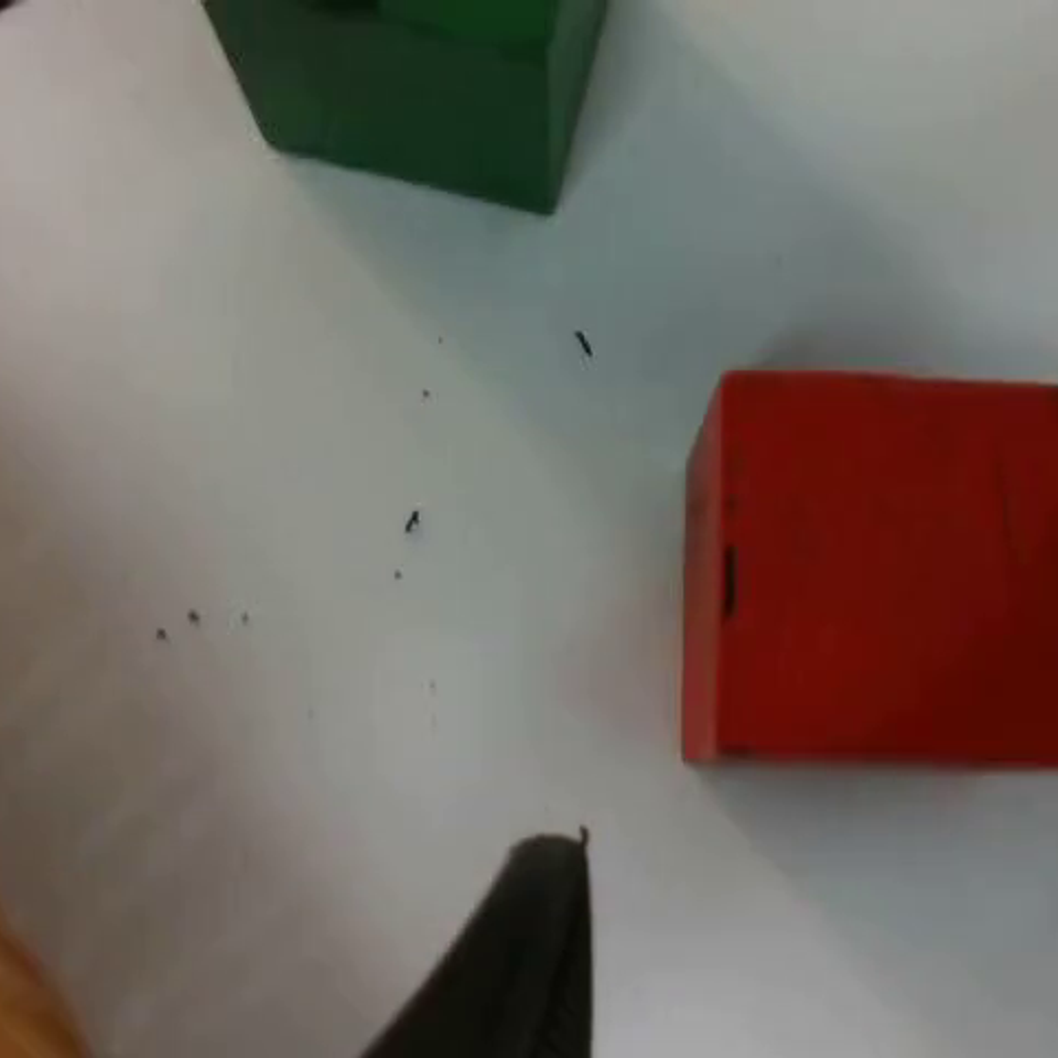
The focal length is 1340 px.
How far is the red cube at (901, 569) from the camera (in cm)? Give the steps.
Real size ≈ 5.0 cm
Endpoints: (898, 761), (905, 377)
Size in the image = √((905 - 898)² + (761 - 377)²) = 384 px
Depth = focal length × real size / size in the image = 1340 × 5.0 / 384 = 17.4 cm
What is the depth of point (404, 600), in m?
0.211
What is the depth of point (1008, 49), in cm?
24.0
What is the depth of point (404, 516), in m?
0.214
